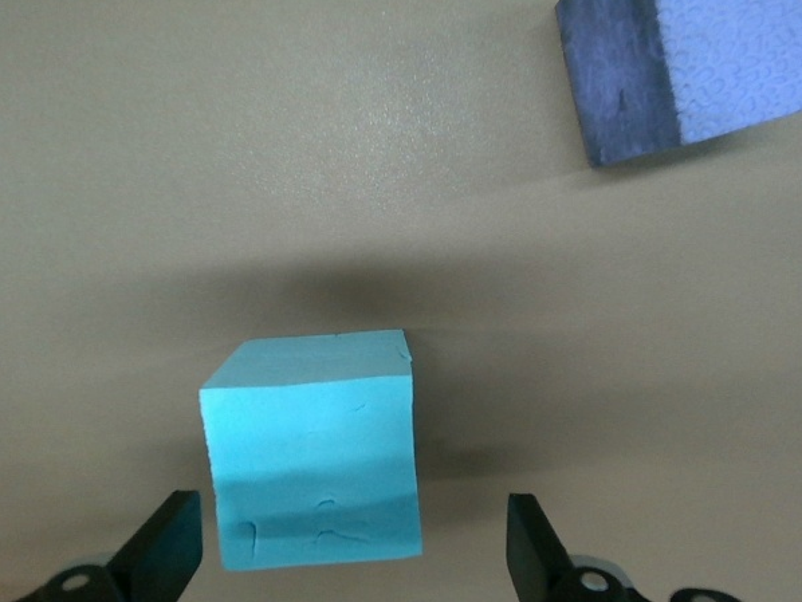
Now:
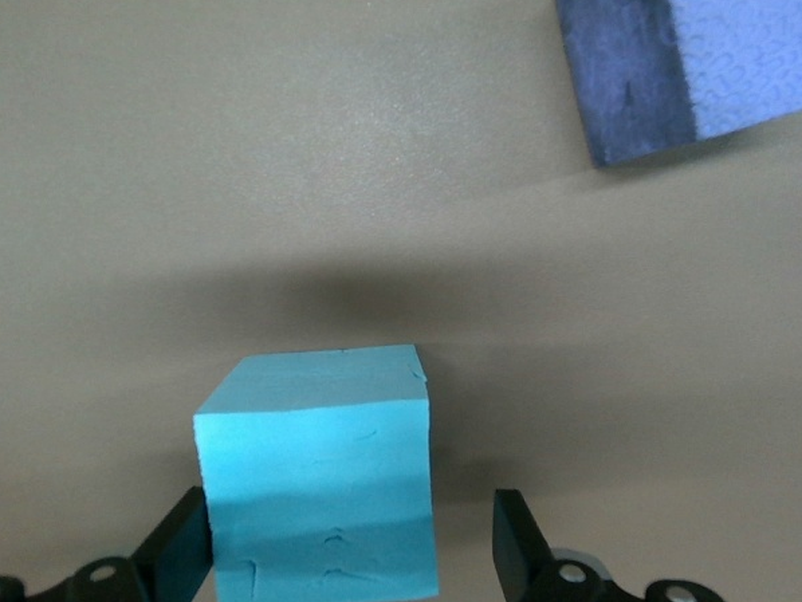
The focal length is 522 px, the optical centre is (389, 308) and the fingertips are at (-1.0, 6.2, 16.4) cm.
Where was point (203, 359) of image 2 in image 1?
[207, 343]
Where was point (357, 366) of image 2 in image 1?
[349, 348]
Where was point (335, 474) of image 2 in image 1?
[327, 443]
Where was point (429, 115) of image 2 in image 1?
[438, 117]
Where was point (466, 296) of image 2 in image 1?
[465, 286]
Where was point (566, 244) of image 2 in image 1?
[563, 238]
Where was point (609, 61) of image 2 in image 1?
[605, 69]
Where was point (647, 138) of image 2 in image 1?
[638, 141]
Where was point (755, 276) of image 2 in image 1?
[739, 270]
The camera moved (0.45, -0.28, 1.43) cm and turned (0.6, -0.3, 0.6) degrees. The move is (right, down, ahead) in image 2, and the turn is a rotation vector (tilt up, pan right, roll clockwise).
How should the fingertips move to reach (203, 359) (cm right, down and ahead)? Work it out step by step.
Match in image 1: (207, 343)
Lens distortion: small
With the camera's turn undone = (207, 343) rotated by (-0.6, 0.3, -0.6) degrees = (210, 350)
Parallax in y = 350 − 359 = -9 px, too small to triangulate
Estimated depth ≈ 18.8 cm
Right of the camera = (x − centre x) × depth / focal length = (203 − 389) × 18.8 / 522 = -6.7 cm
Down from the camera = (y − centre y) × depth / focal length = (359 − 308) × 18.8 / 522 = 1.8 cm
From the fingertips = (right, down, depth) − fingertips = (-6.7, 1.8, 18.8) − (-1.0, 6.2, 16.4) = (-5.7, -4.4, 2.4) cm
Is that point where the fingertips would close? no
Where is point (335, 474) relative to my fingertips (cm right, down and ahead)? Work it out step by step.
Match in image 1: (327, 443)
Lens distortion: small
With the camera's turn undone = (327, 443) rotated by (-0.6, 0.3, -0.6) degrees = (331, 449)
Parallax in y = 449 − 474 = -25 px
Pixels from centre = 449 − 308 = 141 px
Depth = (focal length × move down − pixels from centre × move ahead) / parallax = (522 × (-0.28) − 141 × 1.43) / (-25) = (-146.16 − 201.63) / (-25) = -347.79 / (-25) = 13.9 cm
Right of the camera = (x − centre x) × depth / focal length = (335 − 389) × 13.9 / 522 = -1.4 cm
Down from the camera = (y − centre y) × depth / focal length = (474 − 308) × 13.9 / 522 = 4.4 cm
From the fingertips = (right, down, depth) − fingertips = (-1.4, 4.4, 13.9) − (-1.0, 6.2, 16.4) = (-0.4, -1.8, -2.5) cm
Is that point where the fingertips would close? no
